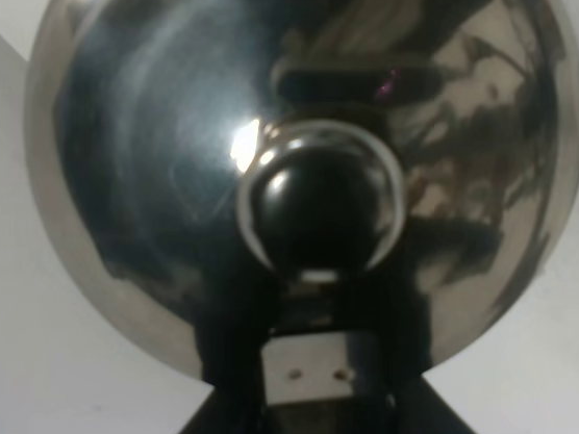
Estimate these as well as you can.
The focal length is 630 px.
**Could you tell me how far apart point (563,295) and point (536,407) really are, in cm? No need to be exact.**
9 cm.

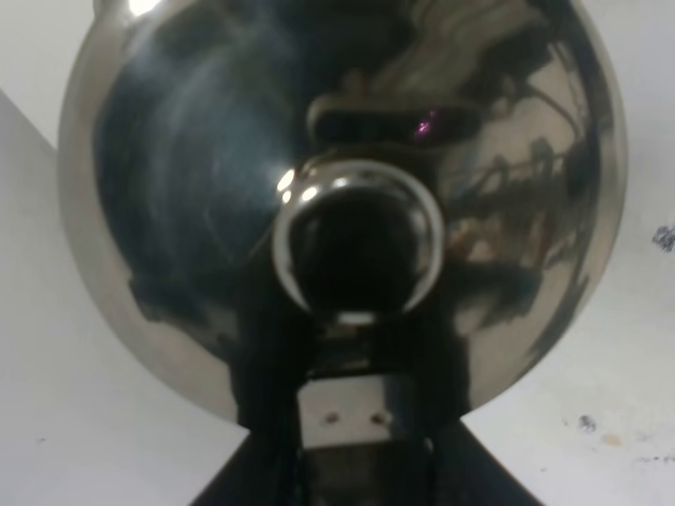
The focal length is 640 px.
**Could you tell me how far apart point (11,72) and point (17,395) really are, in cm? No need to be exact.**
20 cm.

